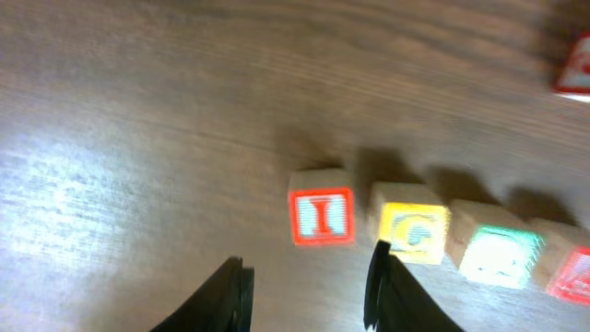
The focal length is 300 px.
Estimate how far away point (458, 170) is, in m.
0.165
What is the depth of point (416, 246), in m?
0.147
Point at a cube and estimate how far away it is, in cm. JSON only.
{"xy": [320, 187], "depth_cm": 14.6}
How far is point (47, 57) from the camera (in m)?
0.164
